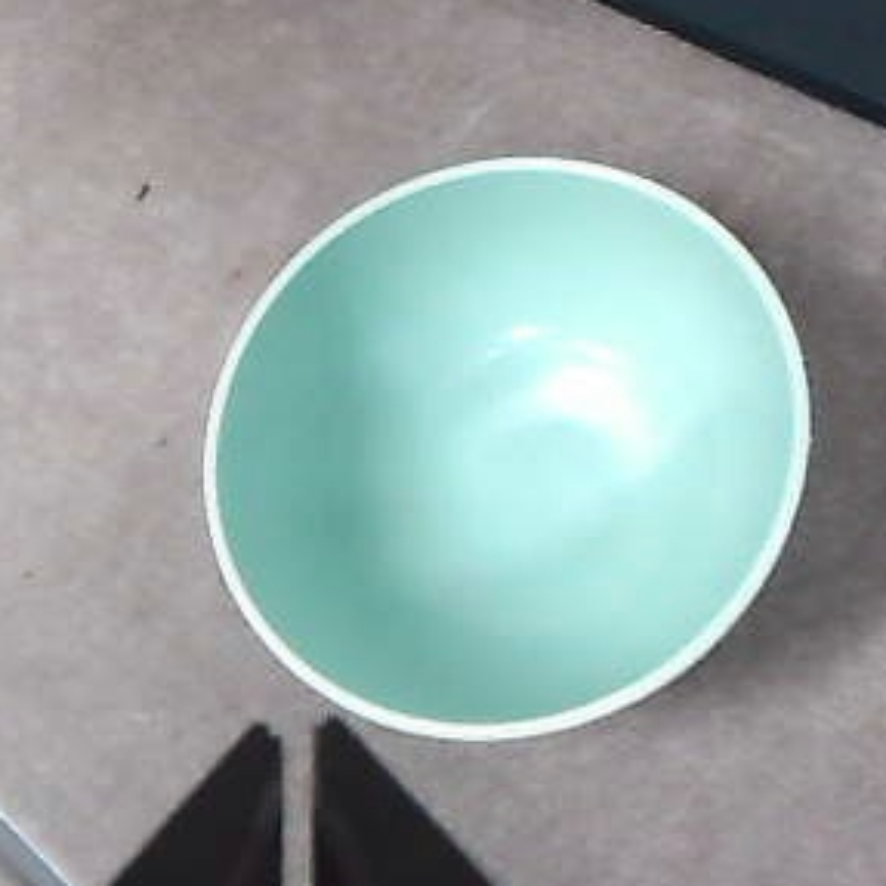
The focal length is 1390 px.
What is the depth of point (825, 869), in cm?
27.5
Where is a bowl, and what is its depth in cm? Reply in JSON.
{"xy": [507, 446], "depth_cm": 32.7}
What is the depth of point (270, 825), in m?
0.102
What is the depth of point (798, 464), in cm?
24.9
